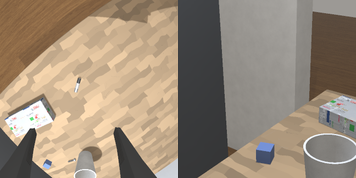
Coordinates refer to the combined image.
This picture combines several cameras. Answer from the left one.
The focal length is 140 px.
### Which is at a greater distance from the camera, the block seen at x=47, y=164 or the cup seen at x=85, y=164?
the block

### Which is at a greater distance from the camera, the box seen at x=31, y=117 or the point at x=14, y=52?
the point at x=14, y=52

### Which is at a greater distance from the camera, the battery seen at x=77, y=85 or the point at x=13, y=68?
the point at x=13, y=68

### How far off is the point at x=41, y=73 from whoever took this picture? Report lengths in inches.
I'd say 15.9 in.

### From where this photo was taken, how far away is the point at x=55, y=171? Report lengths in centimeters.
50.0 cm or so.

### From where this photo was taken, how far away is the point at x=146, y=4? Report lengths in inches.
Estimated at 14.4 in.

